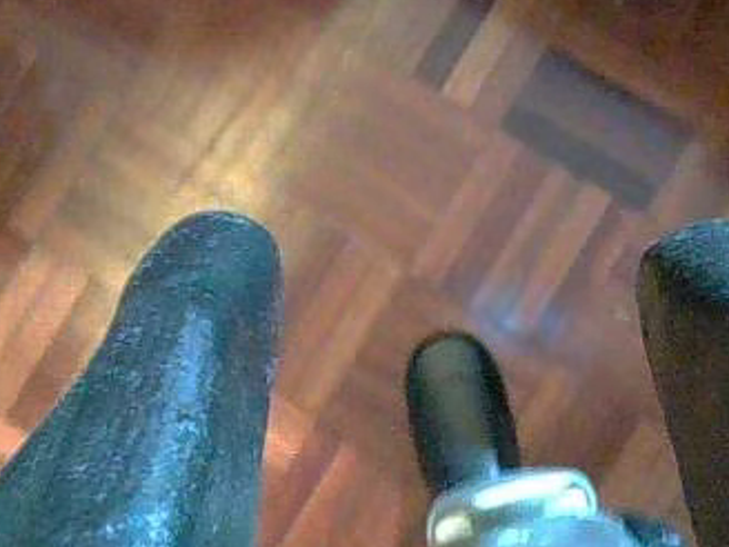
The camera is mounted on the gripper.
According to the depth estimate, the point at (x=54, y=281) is 0.71m from the camera.
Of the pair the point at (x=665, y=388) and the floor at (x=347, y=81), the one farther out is the floor at (x=347, y=81).
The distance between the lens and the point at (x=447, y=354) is 0.68m.
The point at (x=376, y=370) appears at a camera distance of 0.69m.
